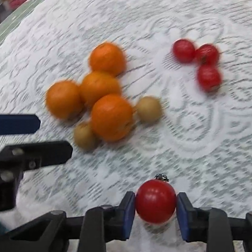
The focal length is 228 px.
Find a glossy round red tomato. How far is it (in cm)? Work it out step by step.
Pixel: (155, 205)
Endpoints: (144, 182), (167, 221)
Apparent size = √((167 - 144)² + (221 - 182)²) = 45 px
True size ≈ 3.0 cm
Distance = focal length × true size / apparent size = 228 × 3.0 / 45 = 15.2 cm
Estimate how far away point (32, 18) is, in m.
0.45
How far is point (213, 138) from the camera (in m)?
0.21
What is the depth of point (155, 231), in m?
0.18
